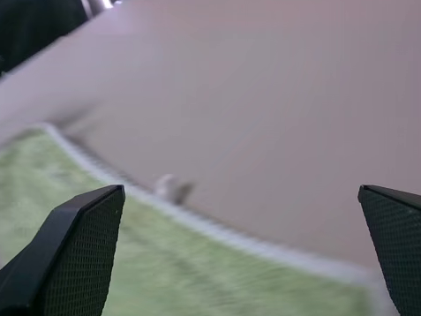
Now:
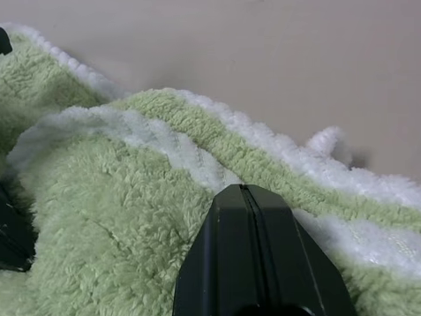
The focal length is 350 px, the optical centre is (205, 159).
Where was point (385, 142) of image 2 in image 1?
[239, 210]
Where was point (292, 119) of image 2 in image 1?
[197, 196]
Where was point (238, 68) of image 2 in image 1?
[179, 160]
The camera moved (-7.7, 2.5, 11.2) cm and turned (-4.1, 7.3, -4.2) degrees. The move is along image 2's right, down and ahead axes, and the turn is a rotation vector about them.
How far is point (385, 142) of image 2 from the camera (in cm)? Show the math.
In image 1: (239, 210)
Lens distortion: small
Without the rotation = (239, 210) rotated by (4.1, -7.3, 4.2) degrees = (191, 185)
Parallax in x = 191 − 385 = -194 px
Pixels from centre = 191 − 205 = -14 px
Depth = (focal length × move right − pixels from centre × move ahead) / parallax = (350 × (-7.7) − (-14) × 11.2) / (-194) = (-2695 − (-156.8)) / (-194) = -2538.2 / (-194) = 13.1 cm
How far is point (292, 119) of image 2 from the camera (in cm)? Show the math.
In image 1: (197, 196)
Lens distortion: small
Without the rotation = (197, 196) rotated by (4.1, -7.3, 4.2) degrees = (150, 169)
Parallax in x = 150 − 292 = -142 px
Pixels from centre = 150 − 205 = -55 px
Depth = (focal length × move right − pixels from centre × move ahead) / parallax = (350 × (-7.7) − (-55) × 11.2) / (-142) = (-2695 − (-616)) / (-142) = -2079 / (-142) = 14.6 cm
